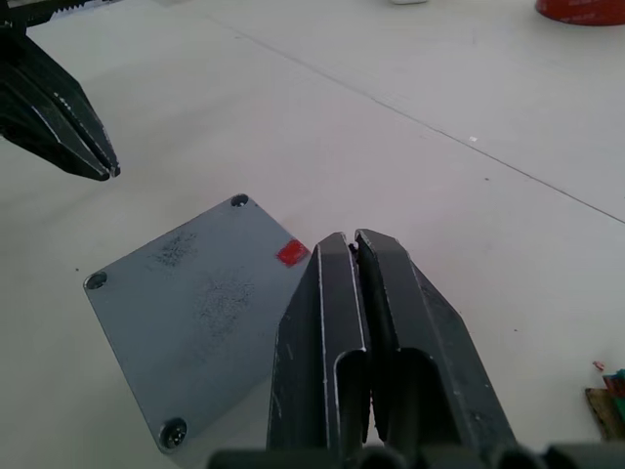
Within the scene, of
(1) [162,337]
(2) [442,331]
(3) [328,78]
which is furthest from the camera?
(3) [328,78]

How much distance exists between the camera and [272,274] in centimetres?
13.5

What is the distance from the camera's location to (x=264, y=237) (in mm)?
148

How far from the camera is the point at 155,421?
0.102 m

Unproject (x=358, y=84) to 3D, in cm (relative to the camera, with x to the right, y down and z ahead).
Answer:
(4.1, -13.1, 34.1)

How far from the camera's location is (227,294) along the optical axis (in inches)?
5.12

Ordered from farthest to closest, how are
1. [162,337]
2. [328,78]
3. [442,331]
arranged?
1. [328,78]
2. [162,337]
3. [442,331]

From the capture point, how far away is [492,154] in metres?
0.257

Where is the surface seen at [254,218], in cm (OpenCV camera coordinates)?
(-2.4, -0.5, 15.5)

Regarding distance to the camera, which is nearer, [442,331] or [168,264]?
[442,331]

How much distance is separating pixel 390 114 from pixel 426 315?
263 millimetres

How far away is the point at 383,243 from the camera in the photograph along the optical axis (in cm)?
8.2

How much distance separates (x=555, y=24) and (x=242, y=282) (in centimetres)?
44.0

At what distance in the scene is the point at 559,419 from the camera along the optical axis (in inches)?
5.51

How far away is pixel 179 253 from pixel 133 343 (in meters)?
0.037

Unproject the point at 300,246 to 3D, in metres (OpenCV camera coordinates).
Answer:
(-0.005, 0.006, 0.143)

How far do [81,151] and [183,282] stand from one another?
0.192ft

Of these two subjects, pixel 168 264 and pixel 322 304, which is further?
pixel 168 264

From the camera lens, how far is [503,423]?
58 mm

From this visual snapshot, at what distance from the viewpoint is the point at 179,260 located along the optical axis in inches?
5.59

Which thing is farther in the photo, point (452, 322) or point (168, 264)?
point (168, 264)

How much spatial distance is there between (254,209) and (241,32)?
1.241 feet

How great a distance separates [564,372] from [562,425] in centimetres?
2.1
